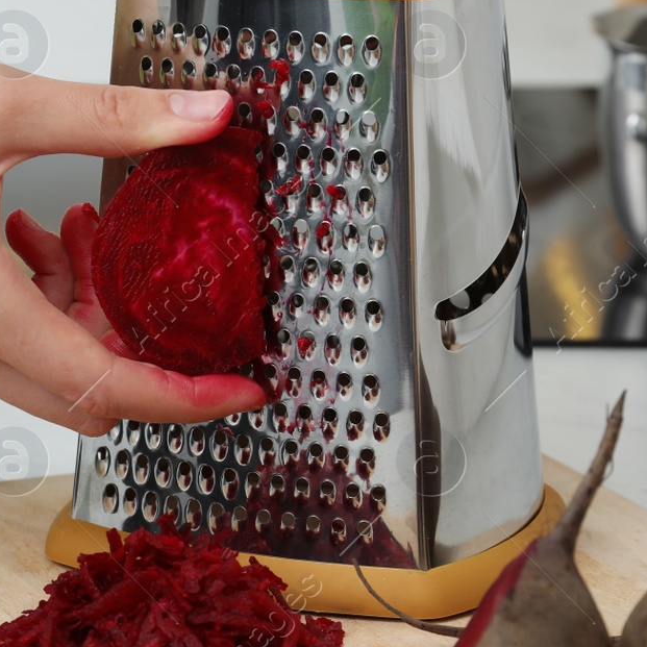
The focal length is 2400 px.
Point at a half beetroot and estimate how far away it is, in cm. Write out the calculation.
Location: (189, 256)
Edge pixels: (175, 370), (198, 143)
Size in pixels = sqrt((198 - 175)**2 + (370 - 143)**2) = 228 px
Actual size ~ 6.3 cm
Depth = focal length * actual size / size in pixels = 2400 * 6.3 / 228 = 66.3 cm
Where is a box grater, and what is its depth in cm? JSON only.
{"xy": [345, 217], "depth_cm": 67.2}
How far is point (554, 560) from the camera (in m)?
0.56
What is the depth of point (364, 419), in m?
0.68
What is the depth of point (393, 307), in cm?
67.4
